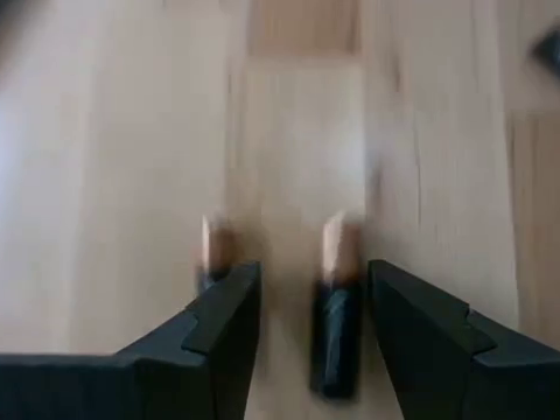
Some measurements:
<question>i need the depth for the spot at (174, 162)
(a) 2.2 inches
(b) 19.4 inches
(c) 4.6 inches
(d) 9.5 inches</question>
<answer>c</answer>
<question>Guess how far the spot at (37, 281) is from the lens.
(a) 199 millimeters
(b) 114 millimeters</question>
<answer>b</answer>
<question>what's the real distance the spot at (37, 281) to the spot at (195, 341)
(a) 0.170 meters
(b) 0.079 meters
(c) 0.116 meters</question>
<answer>b</answer>
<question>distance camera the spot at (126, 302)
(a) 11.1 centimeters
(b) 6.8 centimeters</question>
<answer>a</answer>
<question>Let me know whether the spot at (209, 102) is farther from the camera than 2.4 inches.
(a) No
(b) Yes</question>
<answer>b</answer>
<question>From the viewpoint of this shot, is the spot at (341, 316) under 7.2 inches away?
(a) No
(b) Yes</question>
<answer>b</answer>
